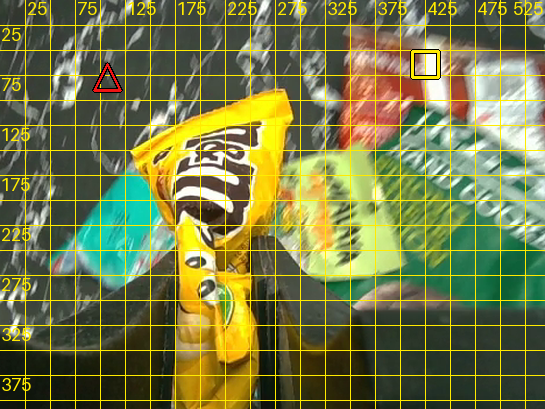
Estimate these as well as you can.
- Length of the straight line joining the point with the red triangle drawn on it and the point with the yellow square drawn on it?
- 26.2 cm
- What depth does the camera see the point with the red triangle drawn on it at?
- 37.7 cm
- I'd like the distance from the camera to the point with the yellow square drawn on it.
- 37.0 cm
